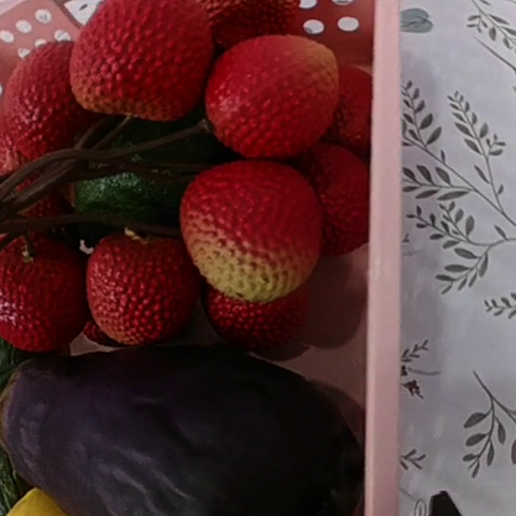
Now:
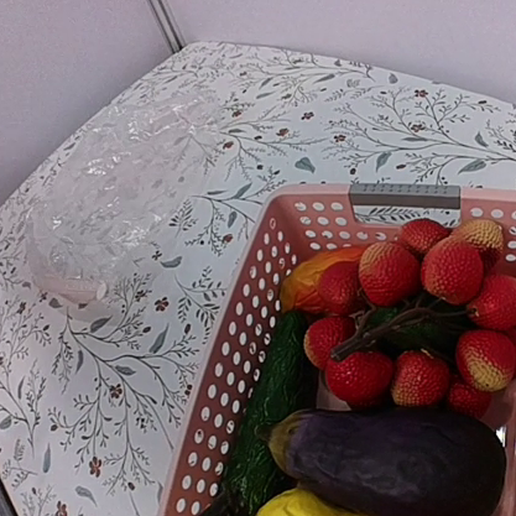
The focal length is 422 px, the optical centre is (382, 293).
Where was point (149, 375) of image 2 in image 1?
out of view
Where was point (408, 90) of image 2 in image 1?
out of view
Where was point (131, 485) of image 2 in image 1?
out of view
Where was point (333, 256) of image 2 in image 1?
hidden
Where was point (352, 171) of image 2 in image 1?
out of view
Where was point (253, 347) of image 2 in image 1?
out of view
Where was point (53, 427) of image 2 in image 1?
out of view
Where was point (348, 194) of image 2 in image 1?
out of view
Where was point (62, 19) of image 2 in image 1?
out of view
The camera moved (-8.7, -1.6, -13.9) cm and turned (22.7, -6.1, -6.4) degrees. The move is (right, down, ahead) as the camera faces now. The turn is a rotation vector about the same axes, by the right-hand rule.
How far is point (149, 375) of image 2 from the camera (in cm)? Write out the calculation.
Same point in image 1: out of view, so can't triangulate
Depth ~ 33.4 cm
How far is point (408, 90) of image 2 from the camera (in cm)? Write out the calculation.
Same point in image 1: out of view, so can't triangulate
Depth ~ 49.9 cm
